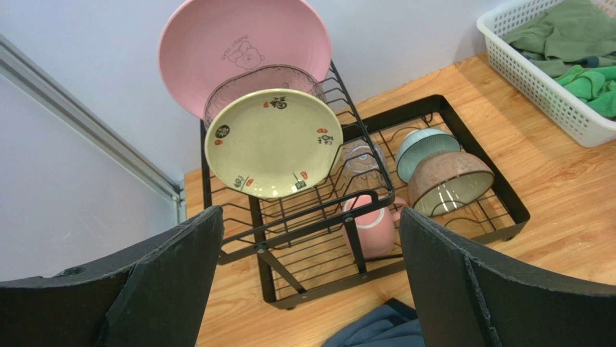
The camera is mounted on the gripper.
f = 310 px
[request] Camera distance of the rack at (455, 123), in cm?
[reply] The camera is separated from the rack at (455, 123) by 57.0 centimetres.
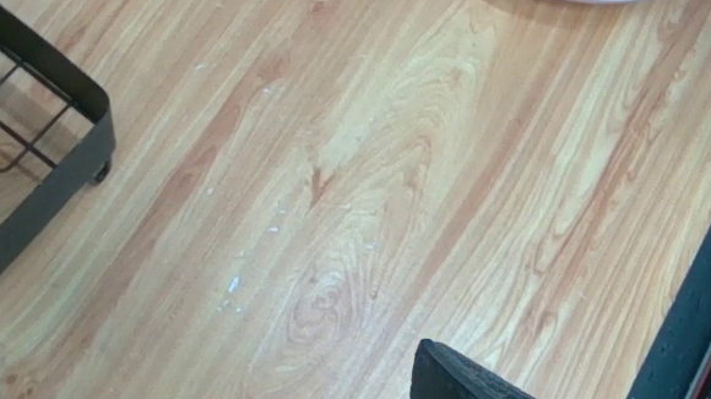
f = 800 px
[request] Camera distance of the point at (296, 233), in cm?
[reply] The camera is separated from the point at (296, 233) by 43.7 centimetres.
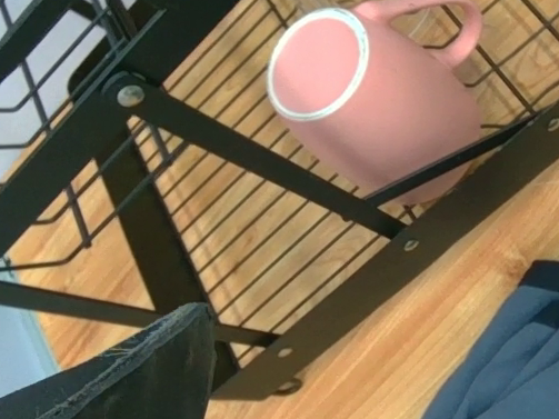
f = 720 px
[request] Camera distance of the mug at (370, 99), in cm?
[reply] The camera is separated from the mug at (370, 99) by 33.9 centimetres.
